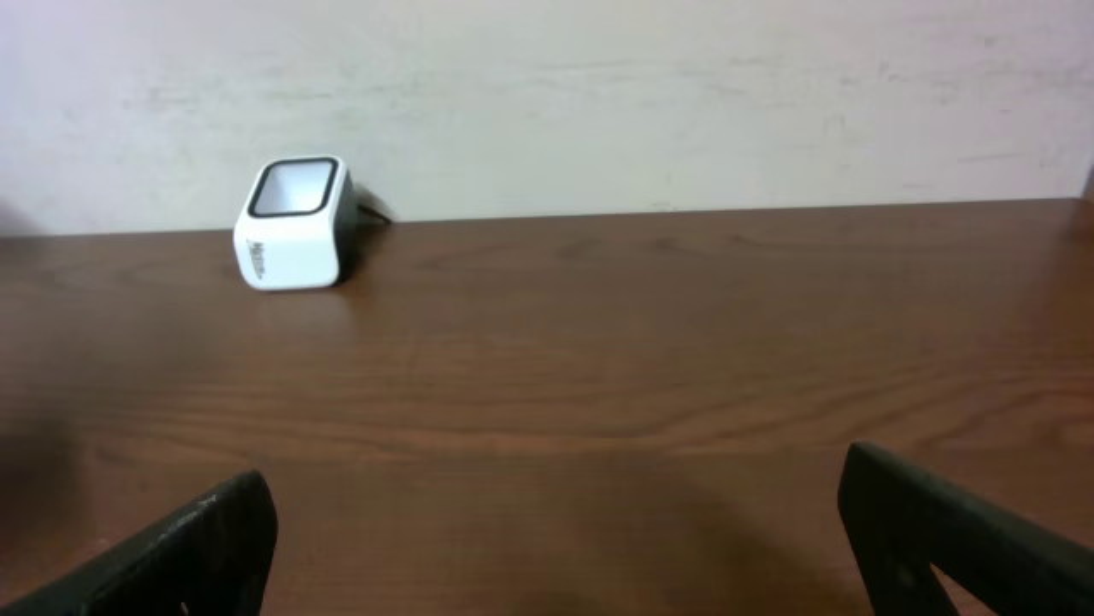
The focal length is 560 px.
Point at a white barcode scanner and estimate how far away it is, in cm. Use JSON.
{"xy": [298, 216], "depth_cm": 47.7}
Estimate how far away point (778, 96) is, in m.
0.538
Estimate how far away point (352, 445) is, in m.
0.330
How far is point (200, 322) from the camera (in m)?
0.459
